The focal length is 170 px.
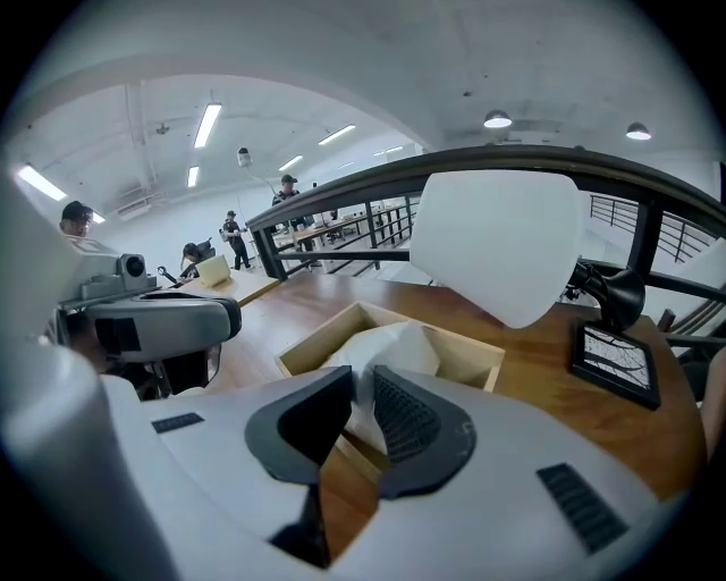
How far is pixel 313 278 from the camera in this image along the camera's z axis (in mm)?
541

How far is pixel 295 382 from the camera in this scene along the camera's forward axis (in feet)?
0.265

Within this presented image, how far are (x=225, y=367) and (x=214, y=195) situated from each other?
5.662 meters

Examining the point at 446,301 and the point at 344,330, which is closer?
the point at 344,330

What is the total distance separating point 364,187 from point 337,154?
523.4 cm

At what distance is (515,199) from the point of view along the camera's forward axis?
0.129 metres

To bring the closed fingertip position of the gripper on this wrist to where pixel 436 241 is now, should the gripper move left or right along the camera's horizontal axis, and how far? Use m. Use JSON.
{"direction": "right", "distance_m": 0.091}

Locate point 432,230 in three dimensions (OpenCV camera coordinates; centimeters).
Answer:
(8.0, -6.6, 19.1)

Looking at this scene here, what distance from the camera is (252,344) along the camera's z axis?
0.983 ft

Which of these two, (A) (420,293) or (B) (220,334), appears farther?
(A) (420,293)

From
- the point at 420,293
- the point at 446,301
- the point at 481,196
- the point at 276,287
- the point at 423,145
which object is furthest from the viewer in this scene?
the point at 423,145

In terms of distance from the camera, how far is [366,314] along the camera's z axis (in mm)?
202

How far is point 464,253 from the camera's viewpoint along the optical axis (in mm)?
174

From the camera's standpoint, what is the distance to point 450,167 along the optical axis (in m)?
0.263

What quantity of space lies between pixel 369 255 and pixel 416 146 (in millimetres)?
4764

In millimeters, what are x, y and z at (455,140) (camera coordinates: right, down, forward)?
(2467, -4000, 3554)

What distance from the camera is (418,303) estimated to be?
31.9 cm

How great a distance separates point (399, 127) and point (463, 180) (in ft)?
11.135

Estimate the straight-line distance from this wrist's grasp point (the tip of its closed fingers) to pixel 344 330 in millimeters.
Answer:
87

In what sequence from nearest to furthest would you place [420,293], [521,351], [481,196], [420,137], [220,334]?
[220,334], [481,196], [521,351], [420,293], [420,137]

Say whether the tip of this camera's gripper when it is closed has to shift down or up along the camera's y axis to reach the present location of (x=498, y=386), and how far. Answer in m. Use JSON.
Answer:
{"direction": "down", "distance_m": 0.057}

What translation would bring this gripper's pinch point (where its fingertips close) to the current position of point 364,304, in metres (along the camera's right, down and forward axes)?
(0.006, -0.032, 0.092)

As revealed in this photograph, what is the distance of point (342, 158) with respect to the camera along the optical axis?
13.844ft

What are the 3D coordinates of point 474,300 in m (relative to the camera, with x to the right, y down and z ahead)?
(0.143, 0.018, 0.203)

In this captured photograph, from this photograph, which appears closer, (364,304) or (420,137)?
(364,304)

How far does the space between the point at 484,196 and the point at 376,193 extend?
28.2 cm

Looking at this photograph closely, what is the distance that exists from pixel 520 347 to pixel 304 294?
465 millimetres
